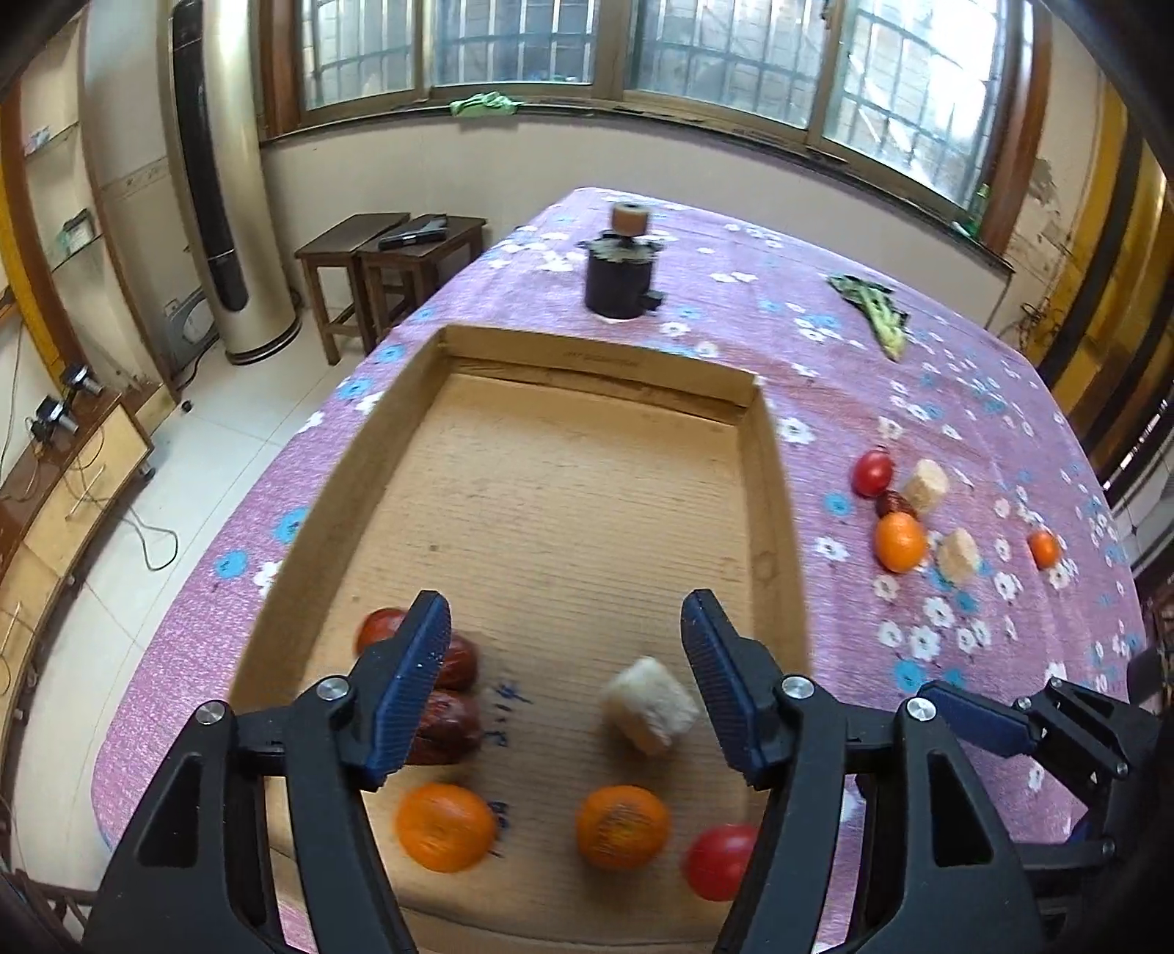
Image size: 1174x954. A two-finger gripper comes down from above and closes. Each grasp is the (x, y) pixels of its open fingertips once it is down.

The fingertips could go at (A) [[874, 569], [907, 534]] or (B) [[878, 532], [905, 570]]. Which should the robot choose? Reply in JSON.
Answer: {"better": "A", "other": "too_narrow"}

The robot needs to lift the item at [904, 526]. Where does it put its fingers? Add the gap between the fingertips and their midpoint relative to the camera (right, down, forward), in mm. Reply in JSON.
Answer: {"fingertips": [[858, 506], [925, 595]], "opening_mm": 72, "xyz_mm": [196, 41, 217]}

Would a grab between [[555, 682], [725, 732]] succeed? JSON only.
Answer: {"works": true}

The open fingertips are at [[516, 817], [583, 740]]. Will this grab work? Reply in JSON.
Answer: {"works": false, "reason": "misses"}

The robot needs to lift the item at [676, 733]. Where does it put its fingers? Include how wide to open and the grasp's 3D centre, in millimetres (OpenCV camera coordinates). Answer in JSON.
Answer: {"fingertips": [[597, 750], [683, 671]], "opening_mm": 49, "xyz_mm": [31, 90, 160]}

